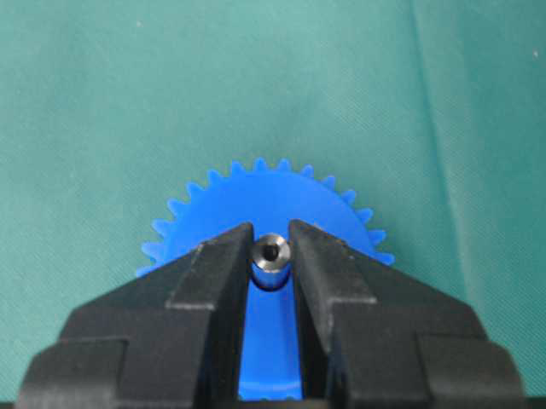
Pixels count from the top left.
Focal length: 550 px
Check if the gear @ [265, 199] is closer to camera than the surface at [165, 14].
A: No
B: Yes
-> B
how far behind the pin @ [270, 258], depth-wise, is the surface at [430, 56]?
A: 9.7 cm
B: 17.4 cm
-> A
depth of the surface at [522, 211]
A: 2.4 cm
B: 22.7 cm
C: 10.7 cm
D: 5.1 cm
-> B
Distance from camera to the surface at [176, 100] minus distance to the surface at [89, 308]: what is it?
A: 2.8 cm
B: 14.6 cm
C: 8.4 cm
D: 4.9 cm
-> B
